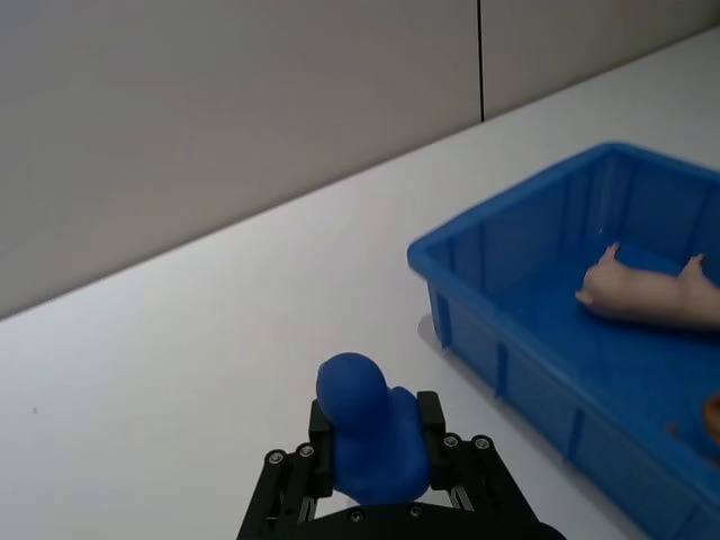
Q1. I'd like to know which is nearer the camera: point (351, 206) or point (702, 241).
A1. Point (702, 241).

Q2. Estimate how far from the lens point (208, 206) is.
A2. 16.9 inches.

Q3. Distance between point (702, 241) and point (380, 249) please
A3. 8.5 inches.

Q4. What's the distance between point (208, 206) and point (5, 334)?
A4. 7.7 inches.

